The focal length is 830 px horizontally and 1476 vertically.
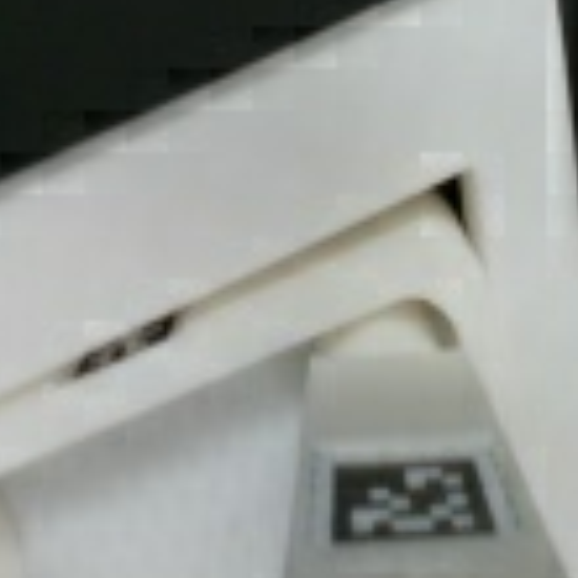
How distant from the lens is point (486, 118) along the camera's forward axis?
16.1cm

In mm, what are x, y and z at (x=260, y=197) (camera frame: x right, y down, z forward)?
(-6, -10, 165)

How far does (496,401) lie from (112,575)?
3.77 inches

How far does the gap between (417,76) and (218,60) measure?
51mm

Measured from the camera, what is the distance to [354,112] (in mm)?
162

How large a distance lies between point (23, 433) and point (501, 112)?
0.334ft

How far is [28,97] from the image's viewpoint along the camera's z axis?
0.19 meters

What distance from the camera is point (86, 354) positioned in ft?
0.56

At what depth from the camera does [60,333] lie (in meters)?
0.17

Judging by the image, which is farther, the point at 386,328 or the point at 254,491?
the point at 254,491

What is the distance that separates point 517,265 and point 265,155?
0.172 ft

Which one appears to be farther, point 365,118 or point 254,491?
point 254,491

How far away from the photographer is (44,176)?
0.17m

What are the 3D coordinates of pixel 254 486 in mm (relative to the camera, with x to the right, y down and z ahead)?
(-8, 27, 202)

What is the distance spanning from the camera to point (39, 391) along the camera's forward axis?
0.565 ft

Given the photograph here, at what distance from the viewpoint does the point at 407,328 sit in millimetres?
173

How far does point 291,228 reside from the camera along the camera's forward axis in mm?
166

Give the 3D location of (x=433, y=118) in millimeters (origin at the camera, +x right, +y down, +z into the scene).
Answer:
(28, -19, 162)

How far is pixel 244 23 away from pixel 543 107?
6.8cm
